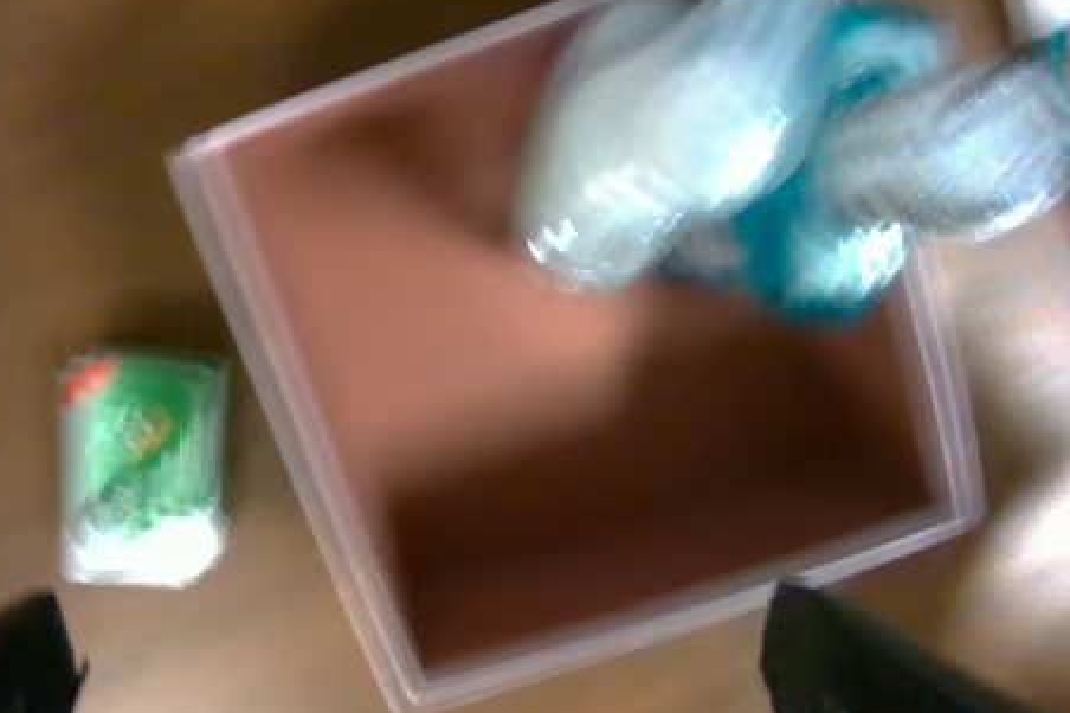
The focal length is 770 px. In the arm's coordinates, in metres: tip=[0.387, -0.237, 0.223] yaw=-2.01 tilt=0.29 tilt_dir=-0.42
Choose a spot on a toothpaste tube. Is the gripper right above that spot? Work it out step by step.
Toothpaste tube: at (1066, 10)
Spot straight below the gripper: (432, 347)
Gap right in the picture ≈ 0.232 m
Gap up in the picture ≈ 0.131 m
Picture right, in the arm's axes = (cos(yaw), sin(yaw)) = (cos(-2.01), sin(-2.01)) = (-0.425, -0.905)
Picture up, in the arm's axes = (-sin(yaw), cos(yaw)) = (0.905, -0.425)
Move = gap right × picture right + gap up × picture up = 0.232 × (-0.425, -0.905) + 0.131 × (0.905, -0.425) = (0.020, -0.266) m
New position = tip + move = (0.387, -0.237) + (0.020, -0.266) = (0.407, -0.503) m
Distance to move = √(0.020² + (-0.266)²) = 0.267 m
Lined up (within 0.02 m)? 0.267 ≥ 0.02, so no
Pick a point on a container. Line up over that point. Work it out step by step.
Container: at (581, 460)
Spot straight below the gripper: (432, 347)
Gap right in the picture ≈ 0.064 m
Gap up in the picture ≈ -0.049 m
Picture right, in the arm's axes = (cos(yaw), sin(yaw)) = (cos(-2.01), sin(-2.01)) = (-0.425, -0.905)
Picture up, in the arm's axes = (-sin(yaw), cos(yaw)) = (0.905, -0.425)
Move = gap right × picture right + gap up × picture up = 0.064 × (-0.425, -0.905) + (-0.049) × (0.905, -0.425) = (-0.072, -0.037) m
New position = tip + move = (0.387, -0.237) + (-0.072, -0.037) = (0.315, -0.274) m
Distance to move = √((-0.072)² + (-0.037)²) = 0.081 m
Lined up before moving (within 0.02 m)? 0.081 ≥ 0.02, so no
